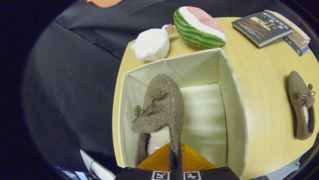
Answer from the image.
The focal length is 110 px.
How far off is the white plush at pixel [151, 44] from whoever took this picture?
A) 0.334 m
B) 0.158 m
Answer:
A
How far off is the table at pixel [268, 85] from whoever took this picture?
A) 0.271 m
B) 0.417 m
C) 0.644 m
D) 0.176 m
Answer:
D
How far off is the surface at [225, 51] from whoever took this picture?
A) 0.422 m
B) 0.287 m
C) 0.621 m
Answer:
B
How far off is the surface at [217, 108] from whoever took this picture?
A) 0.235 m
B) 0.161 m
C) 0.342 m
Answer:
A
